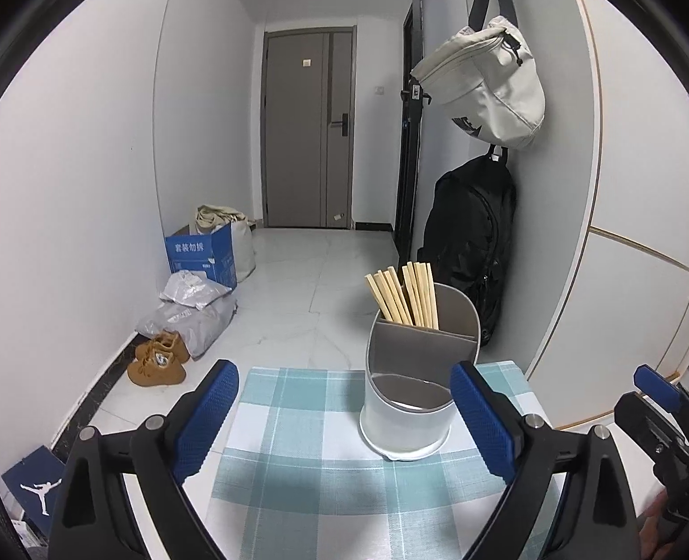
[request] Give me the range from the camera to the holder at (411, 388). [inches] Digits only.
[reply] 9.6
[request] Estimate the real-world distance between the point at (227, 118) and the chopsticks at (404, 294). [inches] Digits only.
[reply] 81.3
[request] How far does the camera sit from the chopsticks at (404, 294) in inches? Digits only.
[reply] 11.6
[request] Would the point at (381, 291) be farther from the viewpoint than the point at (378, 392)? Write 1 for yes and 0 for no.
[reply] 1
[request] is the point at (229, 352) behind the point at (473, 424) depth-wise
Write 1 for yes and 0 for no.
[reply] 1
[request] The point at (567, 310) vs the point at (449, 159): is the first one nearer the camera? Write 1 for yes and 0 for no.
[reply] 1
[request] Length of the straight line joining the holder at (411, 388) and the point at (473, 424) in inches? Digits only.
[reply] 6.9
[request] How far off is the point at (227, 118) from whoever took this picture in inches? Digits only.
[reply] 65.6
